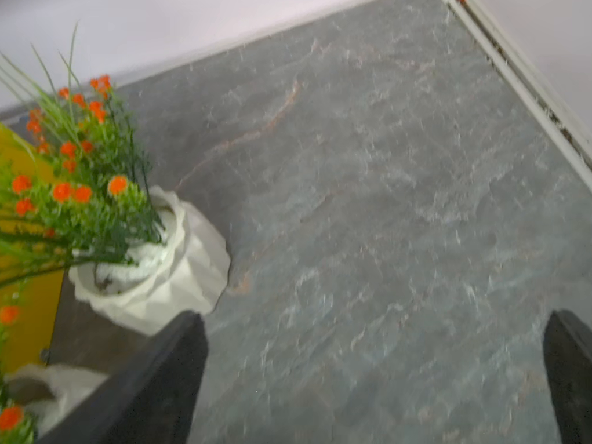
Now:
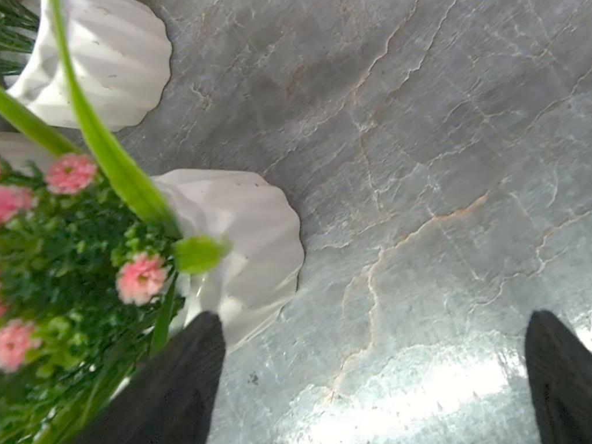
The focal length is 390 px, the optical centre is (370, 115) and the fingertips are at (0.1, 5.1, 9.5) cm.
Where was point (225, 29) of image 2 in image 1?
[213, 442]
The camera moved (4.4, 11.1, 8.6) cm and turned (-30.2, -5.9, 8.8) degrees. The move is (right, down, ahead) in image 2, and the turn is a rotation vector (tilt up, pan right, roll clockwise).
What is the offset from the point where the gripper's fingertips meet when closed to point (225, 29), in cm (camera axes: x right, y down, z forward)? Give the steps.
In image 1: (213, 442)
Lens distortion: small, but non-square pixels can throw off triangulation
Depth by eye: about 26.7 cm
Right of the camera: about -9.9 cm
Down from the camera: about -5.4 cm
Offset = (right, down, depth) - fingertips = (-9.9, -5.4, 26.7) - (0.1, 5.1, 9.5) = (-10.0, -10.5, 17.2) cm
Between the fingers? no
